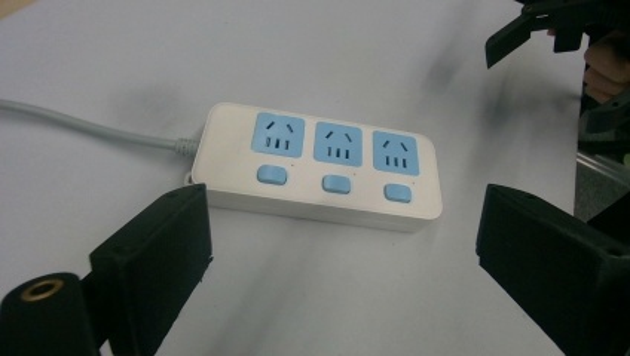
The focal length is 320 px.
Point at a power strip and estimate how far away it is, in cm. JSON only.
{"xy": [287, 165], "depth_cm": 21.4}
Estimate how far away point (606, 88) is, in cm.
26.1
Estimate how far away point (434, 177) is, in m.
0.23
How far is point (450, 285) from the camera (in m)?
0.22
